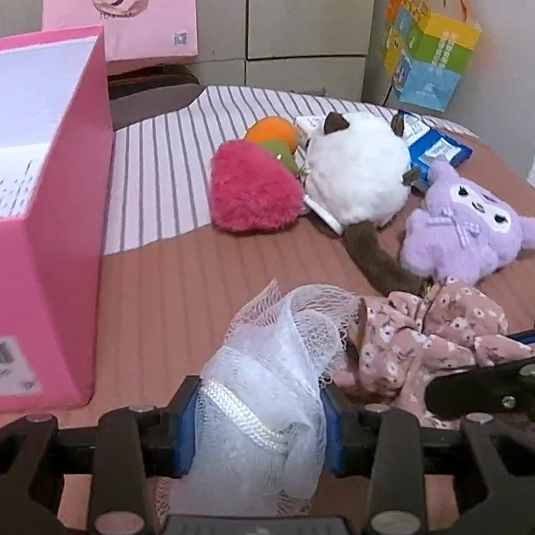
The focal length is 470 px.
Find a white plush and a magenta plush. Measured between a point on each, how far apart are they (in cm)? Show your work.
White plush: pixel (356, 168), depth ≈ 28.9 cm
Magenta plush: pixel (254, 194), depth ≈ 29.4 cm
Offset across the image ≈ 6.6 cm
Depth offset = 29.4 − 28.9 = 0.5 cm
Total distance = √(offset across the image² + depth offset²) = √(6.6² + 0.5²) = 6.6 cm
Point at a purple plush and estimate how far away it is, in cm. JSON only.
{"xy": [464, 234], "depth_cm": 27.0}
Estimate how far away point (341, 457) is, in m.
0.101
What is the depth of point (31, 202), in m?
0.144
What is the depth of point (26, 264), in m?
0.146
